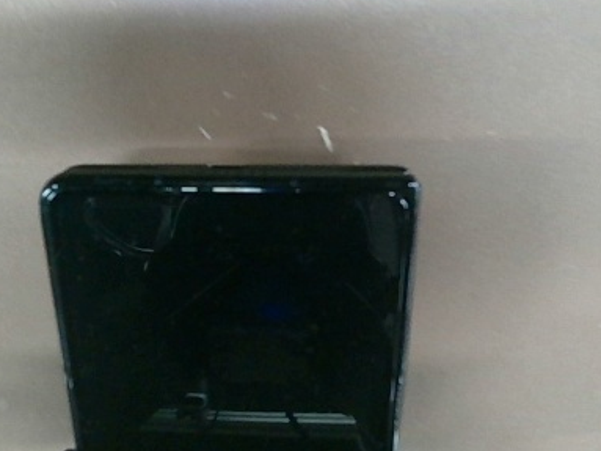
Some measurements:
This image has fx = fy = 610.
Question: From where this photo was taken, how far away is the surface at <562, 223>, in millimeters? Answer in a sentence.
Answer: Looking through the camera, the surface at <562, 223> is about 161 millimeters away.

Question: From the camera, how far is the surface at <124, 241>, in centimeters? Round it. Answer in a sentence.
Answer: The surface at <124, 241> has a depth from the camera of 11 centimeters.

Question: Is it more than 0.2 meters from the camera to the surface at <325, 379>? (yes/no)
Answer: no

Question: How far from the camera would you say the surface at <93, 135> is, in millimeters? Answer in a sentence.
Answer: Measured from the camera, the surface at <93, 135> is 148 millimeters away.

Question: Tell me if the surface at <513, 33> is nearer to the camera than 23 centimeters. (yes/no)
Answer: yes

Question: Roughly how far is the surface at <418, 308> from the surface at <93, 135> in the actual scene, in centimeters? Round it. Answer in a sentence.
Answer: Taking depth into account, the surface at <418, 308> and the surface at <93, 135> are 10 centimeters apart.

